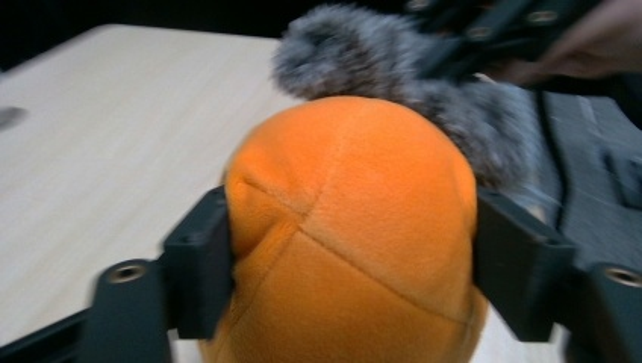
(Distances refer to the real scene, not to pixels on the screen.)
If I drew a straight line from the spot at <50, 206> to the spot at <347, 310>, how long would it be?
Answer:
Approximately 11.3 inches.
Could you work out the distance between the spot at <259, 331> and the spot at <117, 59>?
Answer:
Looks like 18.9 inches.
distance the spot at <247, 223> and the spot at <445, 108>
Answer:
The distance is about 3.4 inches.
